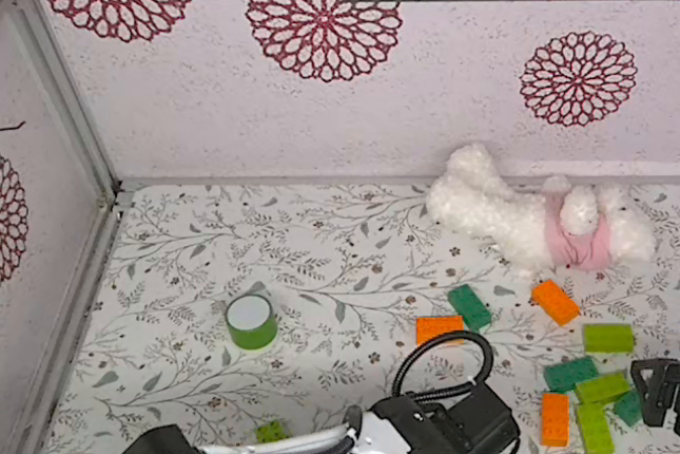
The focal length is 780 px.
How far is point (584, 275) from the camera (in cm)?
112.4
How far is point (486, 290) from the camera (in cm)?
110.4
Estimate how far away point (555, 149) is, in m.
1.244
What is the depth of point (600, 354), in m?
1.040
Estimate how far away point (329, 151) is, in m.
1.240
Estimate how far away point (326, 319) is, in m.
1.079
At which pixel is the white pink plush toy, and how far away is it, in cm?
(555, 225), 104.7 cm
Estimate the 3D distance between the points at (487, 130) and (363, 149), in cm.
19.9
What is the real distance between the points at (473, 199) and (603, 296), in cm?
23.1
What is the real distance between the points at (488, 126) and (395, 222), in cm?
20.7
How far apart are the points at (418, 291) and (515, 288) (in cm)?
13.7
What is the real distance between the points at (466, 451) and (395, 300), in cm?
43.5
